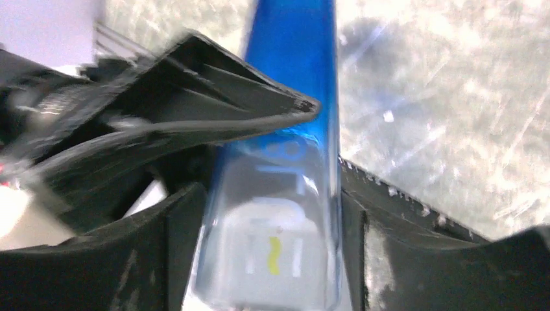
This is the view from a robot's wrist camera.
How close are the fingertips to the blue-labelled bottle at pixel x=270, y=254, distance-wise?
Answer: 33 mm
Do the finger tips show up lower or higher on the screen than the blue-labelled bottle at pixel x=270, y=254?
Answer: higher
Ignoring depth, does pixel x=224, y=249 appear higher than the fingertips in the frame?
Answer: no
